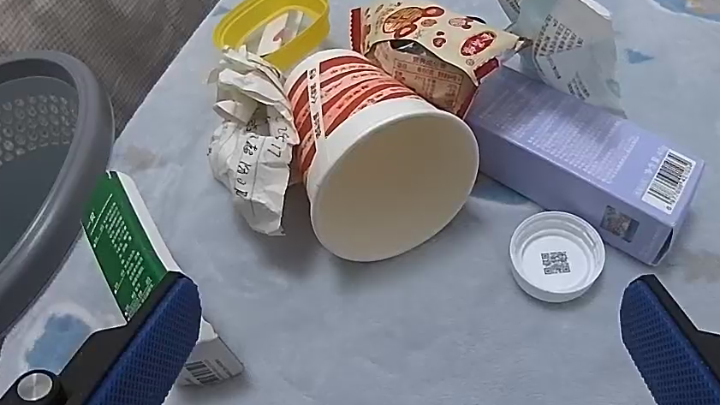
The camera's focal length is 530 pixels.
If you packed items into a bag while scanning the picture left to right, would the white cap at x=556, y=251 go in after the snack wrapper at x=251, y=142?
yes
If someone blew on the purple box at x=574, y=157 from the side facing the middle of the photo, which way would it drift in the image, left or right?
right
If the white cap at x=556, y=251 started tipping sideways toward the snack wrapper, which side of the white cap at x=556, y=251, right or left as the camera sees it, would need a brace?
left
